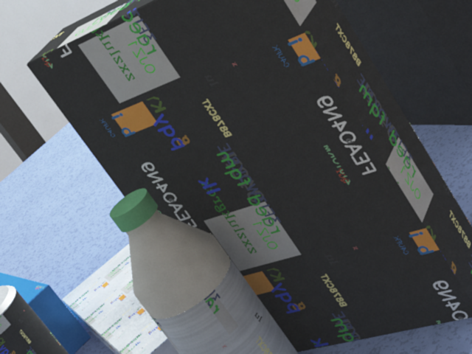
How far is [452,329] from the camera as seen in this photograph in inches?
28.00

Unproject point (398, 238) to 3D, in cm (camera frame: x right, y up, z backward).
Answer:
(10.6, -4.0, -69.2)

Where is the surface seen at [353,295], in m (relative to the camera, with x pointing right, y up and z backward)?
(0.082, -0.083, -0.738)

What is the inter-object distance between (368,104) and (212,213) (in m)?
0.146

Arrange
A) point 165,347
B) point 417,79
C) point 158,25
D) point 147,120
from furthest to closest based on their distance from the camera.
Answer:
point 417,79 > point 165,347 > point 147,120 > point 158,25

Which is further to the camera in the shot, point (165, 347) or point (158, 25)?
point (165, 347)

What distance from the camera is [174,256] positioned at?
0.696 m

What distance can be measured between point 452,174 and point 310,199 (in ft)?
0.756

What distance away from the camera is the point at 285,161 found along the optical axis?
68.9cm

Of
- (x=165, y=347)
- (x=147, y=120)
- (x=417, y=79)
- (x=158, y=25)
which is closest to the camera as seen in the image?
(x=158, y=25)

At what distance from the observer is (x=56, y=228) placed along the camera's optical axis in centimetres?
136.8

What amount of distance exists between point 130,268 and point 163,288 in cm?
36.6

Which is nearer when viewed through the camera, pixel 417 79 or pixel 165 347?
pixel 165 347

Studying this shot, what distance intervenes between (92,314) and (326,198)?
0.392 metres

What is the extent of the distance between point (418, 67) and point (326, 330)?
28.8cm

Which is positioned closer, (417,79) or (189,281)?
(189,281)

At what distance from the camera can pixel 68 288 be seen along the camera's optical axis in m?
1.170

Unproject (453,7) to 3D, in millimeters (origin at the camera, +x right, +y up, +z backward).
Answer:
(185, 144, -899)

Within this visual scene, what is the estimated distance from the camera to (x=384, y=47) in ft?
3.151

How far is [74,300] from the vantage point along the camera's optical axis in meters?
1.068

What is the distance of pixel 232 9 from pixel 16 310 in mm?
401

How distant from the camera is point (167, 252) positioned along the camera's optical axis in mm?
696

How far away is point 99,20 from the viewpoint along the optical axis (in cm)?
70.3
